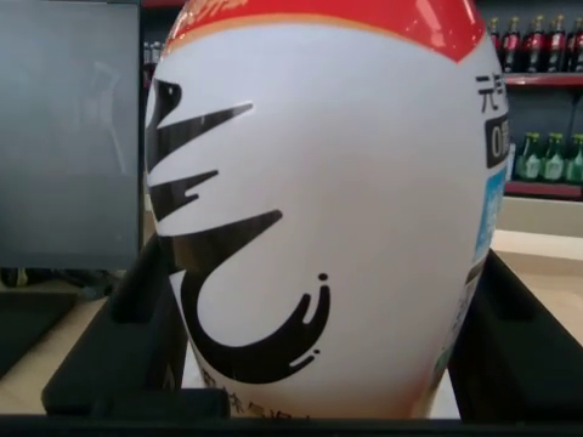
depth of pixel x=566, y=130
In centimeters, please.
It's 144.2 cm away.
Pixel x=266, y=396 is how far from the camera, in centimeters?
Close to 7.6 cm.
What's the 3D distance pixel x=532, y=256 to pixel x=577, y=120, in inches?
Approximately 53.2 in.
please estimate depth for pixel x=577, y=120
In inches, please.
56.4 in, roughly.
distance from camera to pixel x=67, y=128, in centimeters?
Estimated at 37.9 cm.
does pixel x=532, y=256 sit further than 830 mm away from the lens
No
